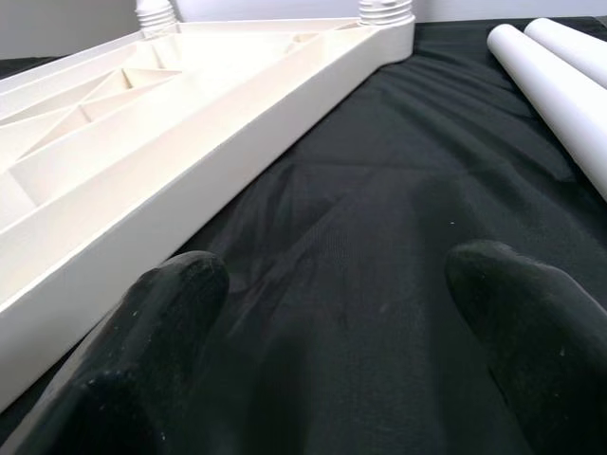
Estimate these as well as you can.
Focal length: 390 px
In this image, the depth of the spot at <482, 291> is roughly 85 mm.
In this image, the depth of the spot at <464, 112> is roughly 283 mm.
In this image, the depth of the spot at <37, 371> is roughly 142 mm.
